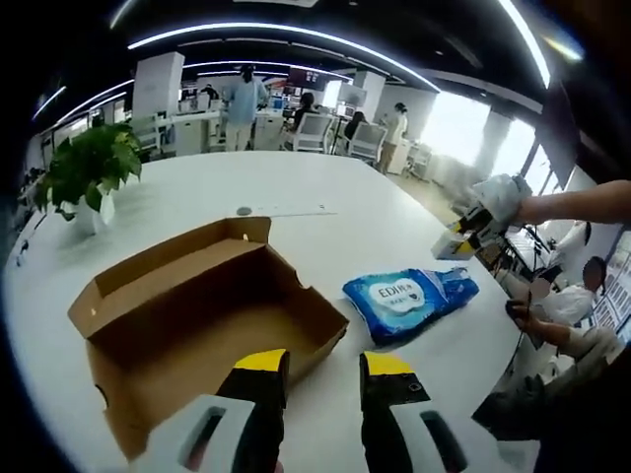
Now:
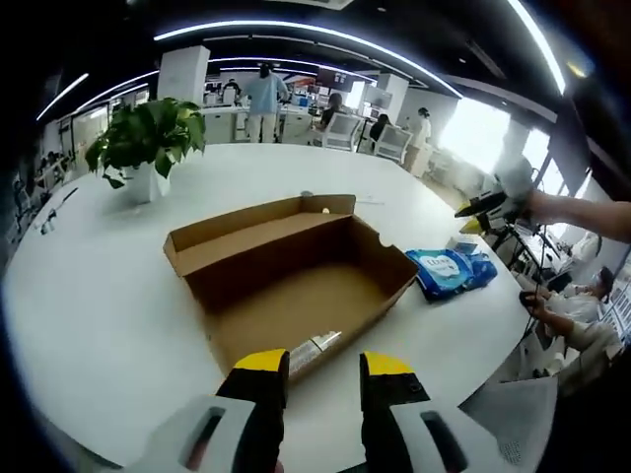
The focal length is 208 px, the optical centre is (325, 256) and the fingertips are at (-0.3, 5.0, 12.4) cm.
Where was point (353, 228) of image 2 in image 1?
[269, 260]
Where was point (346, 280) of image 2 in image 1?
[267, 326]
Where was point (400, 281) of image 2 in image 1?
[331, 330]
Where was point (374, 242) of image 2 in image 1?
[291, 281]
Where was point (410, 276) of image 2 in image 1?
[341, 325]
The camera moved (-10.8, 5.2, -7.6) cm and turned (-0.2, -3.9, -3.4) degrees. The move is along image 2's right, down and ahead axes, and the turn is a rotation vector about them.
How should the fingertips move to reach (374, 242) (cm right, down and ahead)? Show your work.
In image 1: (291, 281)
Lens distortion: small
With the camera's turn undone = (291, 281) rotated by (0.2, 3.9, 3.4) degrees = (304, 278)
Shift in x = 304 - 374 = -70 px
Pixels from centre = 304 - 325 = -21 px
Depth = (focal length · move right - pixels from centre · move ahead) / shift = (208 · (-10.8) - (-21) · (-7.6)) / (-70) = (-2246.4 - 159.6) / (-70) = -2406 / (-70) = 34.4 cm
Right of the camera ≈ 8.3 cm
Down from the camera ≈ -2.4 cm
Offset = (right, down, depth) - fingertips = (8.3, -2.4, 34.4) - (-0.3, 5.0, 12.4) = (8.6, -7.4, 22.0) cm
Between the fingers? no
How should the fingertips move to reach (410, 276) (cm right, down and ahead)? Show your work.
In image 1: (341, 325)
Lens distortion: too large to triangulate
Estimated depth ≈ 30.7 cm
Right of the camera ≈ 13.4 cm
Down from the camera ≈ 3.1 cm
Offset = (right, down, depth) - fingertips = (13.4, 3.1, 30.7) - (-0.3, 5.0, 12.4) = (13.7, -1.9, 18.3) cm
Between the fingers? no
